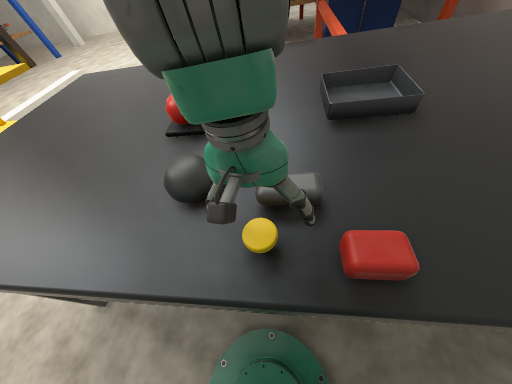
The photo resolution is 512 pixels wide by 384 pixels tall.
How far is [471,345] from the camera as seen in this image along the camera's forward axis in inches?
32.29

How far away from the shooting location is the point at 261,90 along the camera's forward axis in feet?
0.393

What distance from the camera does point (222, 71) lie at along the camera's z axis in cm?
10.9

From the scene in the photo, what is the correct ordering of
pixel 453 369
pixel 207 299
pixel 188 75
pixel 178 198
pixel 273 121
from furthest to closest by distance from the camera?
1. pixel 453 369
2. pixel 273 121
3. pixel 178 198
4. pixel 207 299
5. pixel 188 75

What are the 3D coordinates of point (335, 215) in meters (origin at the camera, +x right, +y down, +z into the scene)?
(0.147, 0.044, 0.354)

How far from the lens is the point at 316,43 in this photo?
88.9 cm

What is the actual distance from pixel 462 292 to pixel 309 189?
9.71 inches

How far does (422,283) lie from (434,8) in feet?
14.703

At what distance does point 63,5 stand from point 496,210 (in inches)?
423.72

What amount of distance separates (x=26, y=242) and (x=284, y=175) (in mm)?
599

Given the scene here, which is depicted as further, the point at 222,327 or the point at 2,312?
the point at 2,312

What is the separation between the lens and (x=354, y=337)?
0.892 m

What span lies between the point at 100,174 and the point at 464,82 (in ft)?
3.470

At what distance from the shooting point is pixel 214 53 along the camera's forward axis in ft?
0.350

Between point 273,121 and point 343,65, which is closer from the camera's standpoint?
point 273,121

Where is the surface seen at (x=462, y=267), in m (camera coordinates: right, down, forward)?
(0.299, 0.109, 0.276)

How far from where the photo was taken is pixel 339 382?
0.812 m

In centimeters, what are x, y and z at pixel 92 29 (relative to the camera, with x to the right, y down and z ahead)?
(-569.8, -566.4, 665.3)

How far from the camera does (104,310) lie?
3.700ft

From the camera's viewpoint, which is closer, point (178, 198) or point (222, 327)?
point (178, 198)

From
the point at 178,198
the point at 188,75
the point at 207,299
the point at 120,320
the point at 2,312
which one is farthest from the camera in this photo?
the point at 2,312

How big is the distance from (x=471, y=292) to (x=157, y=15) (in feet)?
1.425

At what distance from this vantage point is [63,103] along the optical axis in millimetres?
903
